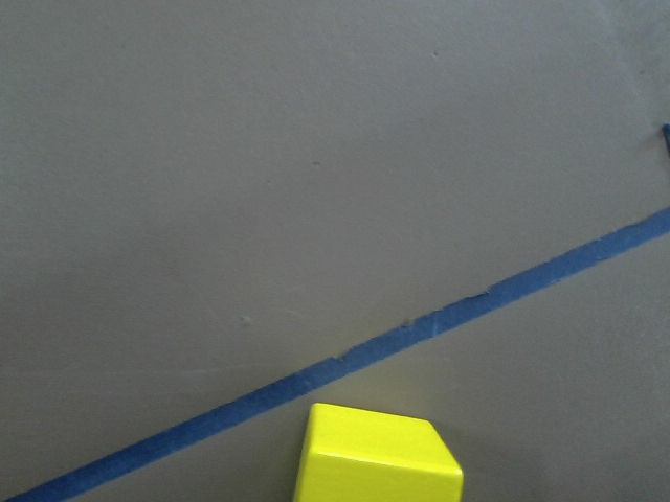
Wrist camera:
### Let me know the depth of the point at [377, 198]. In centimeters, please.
Around 20.1 cm.

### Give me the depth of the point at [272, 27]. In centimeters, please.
Around 20.0 cm.

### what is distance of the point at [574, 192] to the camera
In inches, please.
Around 8.0 in.

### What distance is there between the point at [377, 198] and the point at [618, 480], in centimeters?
Around 15.5 cm.

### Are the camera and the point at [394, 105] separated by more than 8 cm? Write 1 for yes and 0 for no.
1

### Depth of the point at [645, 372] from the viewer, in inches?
Around 8.0 in.

